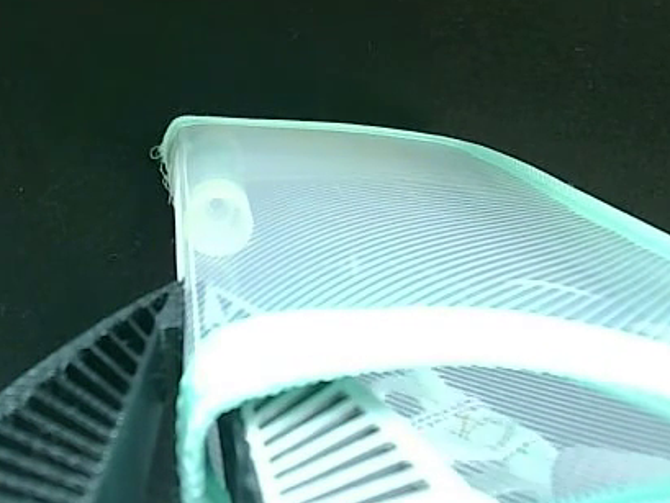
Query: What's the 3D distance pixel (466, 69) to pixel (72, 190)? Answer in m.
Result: Pixel (72, 190) lies at a distance from pixel (466, 69) of about 0.162 m.
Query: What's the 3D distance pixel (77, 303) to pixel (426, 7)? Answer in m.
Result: Pixel (426, 7) lies at a distance from pixel (77, 303) of about 0.180 m.
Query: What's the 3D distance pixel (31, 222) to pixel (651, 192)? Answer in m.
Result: Pixel (651, 192) lies at a distance from pixel (31, 222) of about 0.243 m.
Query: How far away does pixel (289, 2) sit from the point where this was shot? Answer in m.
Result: Pixel (289, 2) lies at roughly 0.288 m from the camera.
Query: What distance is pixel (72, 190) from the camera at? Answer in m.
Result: The distance from the camera to pixel (72, 190) comes out to 0.263 m.
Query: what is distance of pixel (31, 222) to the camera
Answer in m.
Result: Along the camera's viewing axis, pixel (31, 222) is 0.258 m out.
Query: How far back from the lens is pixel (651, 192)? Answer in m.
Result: From the lens, pixel (651, 192) is about 0.314 m away.
